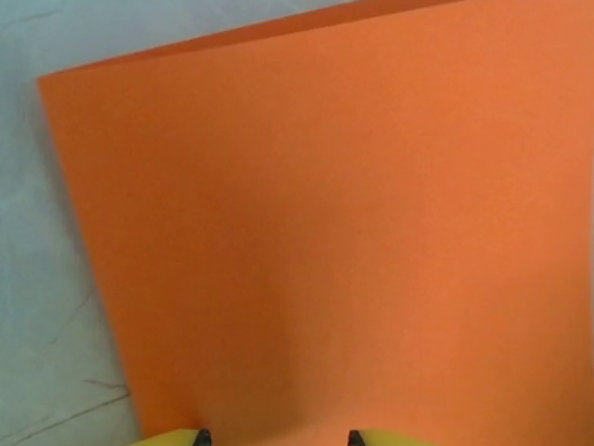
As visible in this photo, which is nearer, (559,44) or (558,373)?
(559,44)

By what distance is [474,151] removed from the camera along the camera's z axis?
0.117 metres

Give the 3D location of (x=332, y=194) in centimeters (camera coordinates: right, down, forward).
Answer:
(0.6, -0.5, 10.0)

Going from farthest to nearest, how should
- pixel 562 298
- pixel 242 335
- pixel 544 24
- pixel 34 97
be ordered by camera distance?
pixel 562 298, pixel 544 24, pixel 242 335, pixel 34 97

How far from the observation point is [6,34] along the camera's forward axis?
0.230 feet

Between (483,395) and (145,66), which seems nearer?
(145,66)

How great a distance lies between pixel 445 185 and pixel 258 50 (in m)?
0.047

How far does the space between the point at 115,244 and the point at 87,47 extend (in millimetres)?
27

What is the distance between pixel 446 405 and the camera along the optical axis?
0.417 ft

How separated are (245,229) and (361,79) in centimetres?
3.3

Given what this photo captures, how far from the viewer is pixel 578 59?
0.423 ft

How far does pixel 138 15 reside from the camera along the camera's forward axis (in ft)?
0.259

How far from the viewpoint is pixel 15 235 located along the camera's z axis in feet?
0.243

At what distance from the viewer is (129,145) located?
0.261ft

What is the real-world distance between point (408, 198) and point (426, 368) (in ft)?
0.123

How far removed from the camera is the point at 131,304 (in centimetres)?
8.4

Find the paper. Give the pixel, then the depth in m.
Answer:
[357, 182], 0.102 m

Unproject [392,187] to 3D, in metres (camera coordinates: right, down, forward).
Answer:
(0.017, -0.007, 0.107)
